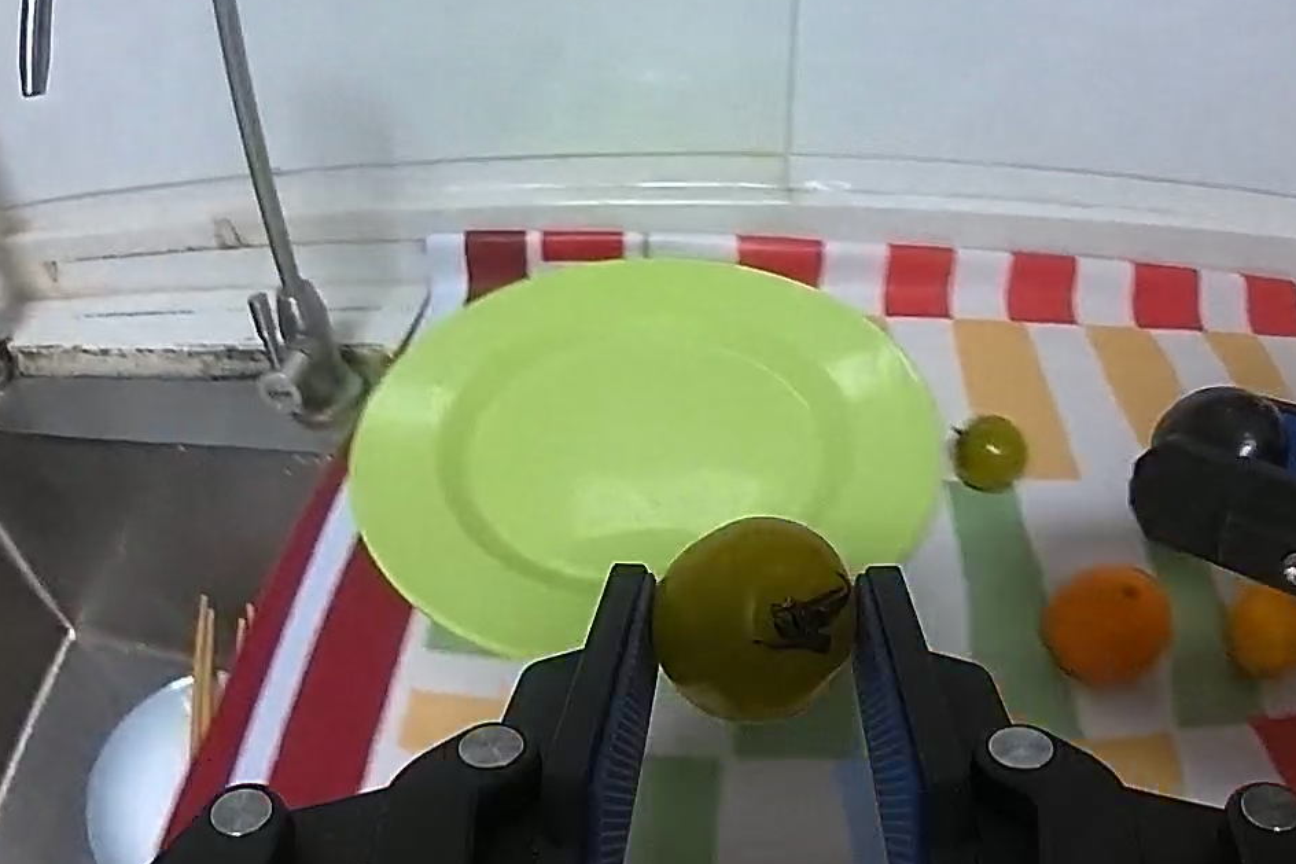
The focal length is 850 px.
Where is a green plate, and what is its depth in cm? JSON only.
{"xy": [607, 412], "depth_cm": 33.5}
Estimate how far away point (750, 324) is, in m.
0.372
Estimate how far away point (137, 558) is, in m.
0.291
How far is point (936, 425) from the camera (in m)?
0.312
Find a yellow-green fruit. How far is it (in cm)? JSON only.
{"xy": [751, 622], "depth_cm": 11.0}
